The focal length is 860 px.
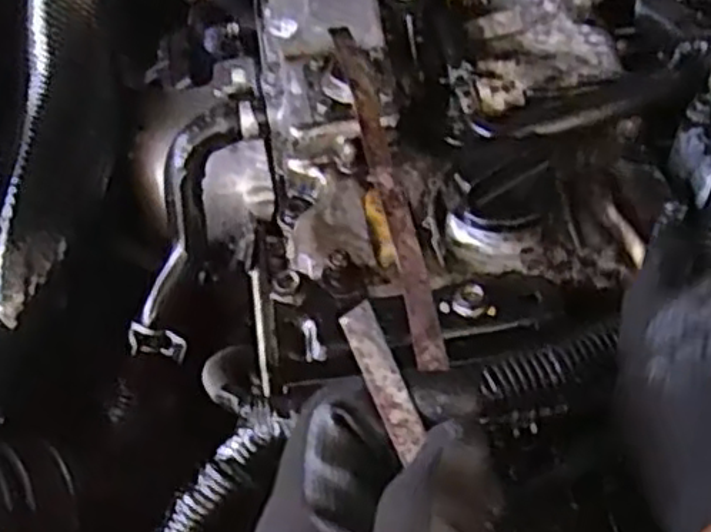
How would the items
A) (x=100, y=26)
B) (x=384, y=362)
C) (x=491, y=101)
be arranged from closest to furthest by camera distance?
(x=384, y=362) < (x=491, y=101) < (x=100, y=26)

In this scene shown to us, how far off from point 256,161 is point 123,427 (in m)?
0.189

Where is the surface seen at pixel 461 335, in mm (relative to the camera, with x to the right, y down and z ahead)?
(51, 33, 403)

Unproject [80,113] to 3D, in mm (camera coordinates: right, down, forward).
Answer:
(-168, -93, 548)

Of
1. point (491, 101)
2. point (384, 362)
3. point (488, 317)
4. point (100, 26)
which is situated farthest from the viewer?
point (100, 26)

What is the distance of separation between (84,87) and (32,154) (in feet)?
0.178

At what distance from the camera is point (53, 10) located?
0.548 metres

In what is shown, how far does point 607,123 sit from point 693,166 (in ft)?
0.177

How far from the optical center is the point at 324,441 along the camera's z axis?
256 mm

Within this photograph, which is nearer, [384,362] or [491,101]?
[384,362]

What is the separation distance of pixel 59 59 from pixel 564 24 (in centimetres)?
31.1

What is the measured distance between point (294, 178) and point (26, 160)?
6.48 inches

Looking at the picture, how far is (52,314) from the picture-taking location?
1.684 ft

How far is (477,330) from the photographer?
40.4 cm

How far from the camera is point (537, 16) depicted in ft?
1.802

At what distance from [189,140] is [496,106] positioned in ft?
0.571

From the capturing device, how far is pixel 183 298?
52.6 centimetres

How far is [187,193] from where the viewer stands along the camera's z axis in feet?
1.654

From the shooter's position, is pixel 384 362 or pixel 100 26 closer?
pixel 384 362

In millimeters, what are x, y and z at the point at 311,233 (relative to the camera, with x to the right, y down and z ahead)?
(-23, -17, 460)

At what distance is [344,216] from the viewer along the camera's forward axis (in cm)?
45.6

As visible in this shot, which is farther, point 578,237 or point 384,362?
point 578,237

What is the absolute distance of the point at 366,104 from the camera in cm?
39.8
